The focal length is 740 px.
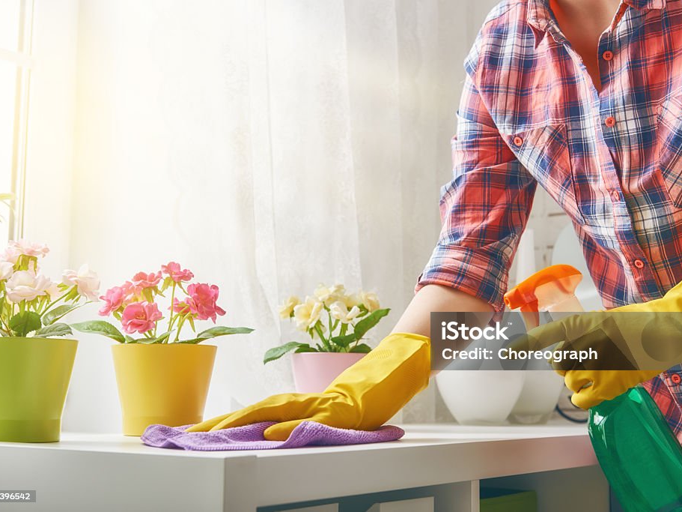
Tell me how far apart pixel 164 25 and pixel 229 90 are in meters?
0.23

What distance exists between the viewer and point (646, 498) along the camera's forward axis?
2.60ft

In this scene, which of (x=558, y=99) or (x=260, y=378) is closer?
(x=558, y=99)

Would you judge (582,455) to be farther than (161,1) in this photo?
No

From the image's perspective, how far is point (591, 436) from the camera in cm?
85

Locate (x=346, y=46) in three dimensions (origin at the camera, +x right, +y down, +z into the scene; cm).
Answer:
(1, -40, 142)

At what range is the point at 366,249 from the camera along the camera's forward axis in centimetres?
141

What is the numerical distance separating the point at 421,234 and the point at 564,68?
1.98ft

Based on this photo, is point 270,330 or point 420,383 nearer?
point 420,383

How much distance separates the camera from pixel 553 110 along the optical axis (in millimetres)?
987

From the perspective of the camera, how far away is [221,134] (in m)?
1.39

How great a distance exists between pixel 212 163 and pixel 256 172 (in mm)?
100

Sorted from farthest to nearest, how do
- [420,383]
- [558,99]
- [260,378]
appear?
[260,378] > [558,99] > [420,383]

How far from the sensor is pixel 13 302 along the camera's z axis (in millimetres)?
803

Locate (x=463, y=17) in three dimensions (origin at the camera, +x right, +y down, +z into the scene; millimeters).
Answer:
(284, -555, 1717)

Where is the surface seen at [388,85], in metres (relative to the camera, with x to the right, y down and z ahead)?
(0.09, -0.34, 1.48)

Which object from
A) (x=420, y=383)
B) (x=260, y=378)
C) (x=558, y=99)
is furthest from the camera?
(x=260, y=378)

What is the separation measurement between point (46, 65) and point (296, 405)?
1.12 meters

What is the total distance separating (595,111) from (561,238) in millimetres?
792

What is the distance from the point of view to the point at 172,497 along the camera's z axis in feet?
1.80

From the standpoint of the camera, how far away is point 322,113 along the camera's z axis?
140cm

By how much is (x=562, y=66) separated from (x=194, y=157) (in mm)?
724

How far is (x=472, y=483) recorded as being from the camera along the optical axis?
0.76 metres
